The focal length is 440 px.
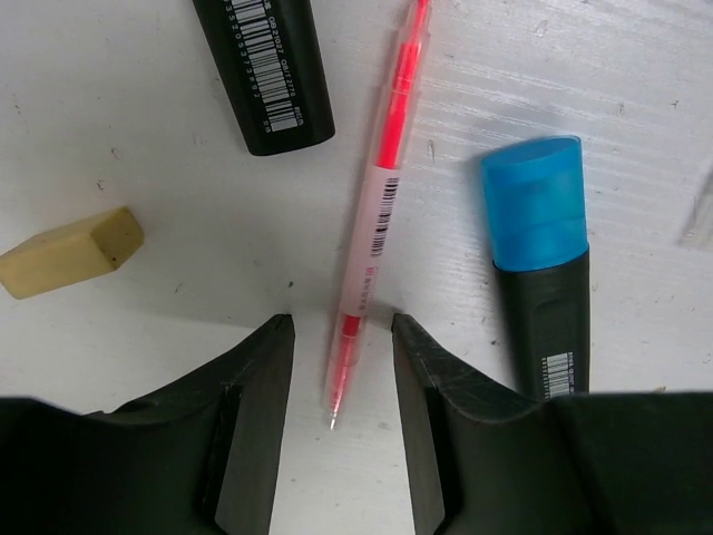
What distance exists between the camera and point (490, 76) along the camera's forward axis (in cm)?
11.3

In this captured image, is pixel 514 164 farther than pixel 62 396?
No

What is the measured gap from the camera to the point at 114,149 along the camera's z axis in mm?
122

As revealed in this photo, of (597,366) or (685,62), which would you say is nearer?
(685,62)

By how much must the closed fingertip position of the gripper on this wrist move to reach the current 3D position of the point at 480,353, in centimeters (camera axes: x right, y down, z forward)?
(4.9, 1.3, 0.7)

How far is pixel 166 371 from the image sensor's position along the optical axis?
6.33 inches

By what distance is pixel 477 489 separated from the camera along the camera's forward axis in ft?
0.173

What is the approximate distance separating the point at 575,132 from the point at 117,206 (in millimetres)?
134

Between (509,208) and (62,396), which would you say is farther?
(62,396)

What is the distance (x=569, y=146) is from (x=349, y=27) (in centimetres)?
6.3

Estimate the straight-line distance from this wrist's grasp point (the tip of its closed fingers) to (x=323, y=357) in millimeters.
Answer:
17

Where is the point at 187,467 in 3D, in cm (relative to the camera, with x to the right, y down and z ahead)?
(-2.4, 2.6, 5.9)

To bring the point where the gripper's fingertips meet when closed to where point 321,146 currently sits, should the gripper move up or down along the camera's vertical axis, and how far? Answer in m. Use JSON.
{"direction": "up", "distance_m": 0.052}

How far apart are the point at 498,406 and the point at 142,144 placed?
0.114 m

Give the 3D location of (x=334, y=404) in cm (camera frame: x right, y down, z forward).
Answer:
(-1.0, 5.0, 16.8)

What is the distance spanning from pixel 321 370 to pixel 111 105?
0.348ft

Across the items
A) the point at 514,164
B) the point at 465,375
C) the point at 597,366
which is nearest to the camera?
the point at 465,375

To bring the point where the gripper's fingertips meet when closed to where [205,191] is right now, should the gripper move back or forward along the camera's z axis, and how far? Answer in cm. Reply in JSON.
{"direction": "back", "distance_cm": 2.1}

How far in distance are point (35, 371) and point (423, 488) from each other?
0.520ft

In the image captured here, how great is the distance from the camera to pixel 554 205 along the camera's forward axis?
4.51 inches

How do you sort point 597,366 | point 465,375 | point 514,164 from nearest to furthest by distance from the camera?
point 465,375, point 514,164, point 597,366

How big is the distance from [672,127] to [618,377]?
0.090 m

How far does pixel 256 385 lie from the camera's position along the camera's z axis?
95mm

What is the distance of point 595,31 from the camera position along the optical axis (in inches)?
4.25

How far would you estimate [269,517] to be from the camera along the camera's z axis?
0.110 metres

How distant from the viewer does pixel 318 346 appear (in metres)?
0.155

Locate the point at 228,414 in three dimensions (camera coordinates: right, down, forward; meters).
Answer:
(-0.023, 0.025, 0.077)
